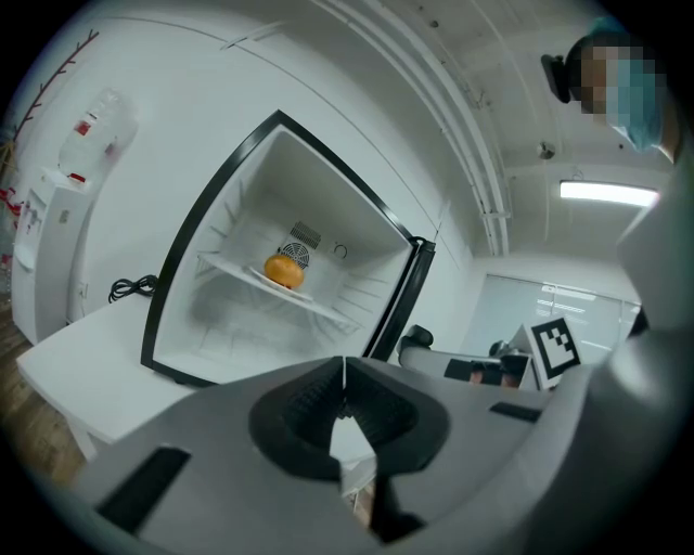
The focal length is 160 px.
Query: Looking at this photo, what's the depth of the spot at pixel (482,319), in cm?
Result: about 204.1 cm
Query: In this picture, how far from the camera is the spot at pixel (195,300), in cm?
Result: about 30.7 cm
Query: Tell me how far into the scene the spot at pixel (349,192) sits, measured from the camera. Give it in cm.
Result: about 29.2 cm
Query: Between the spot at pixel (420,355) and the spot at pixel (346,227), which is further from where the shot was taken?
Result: the spot at pixel (346,227)
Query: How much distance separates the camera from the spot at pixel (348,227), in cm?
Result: about 42.3 cm
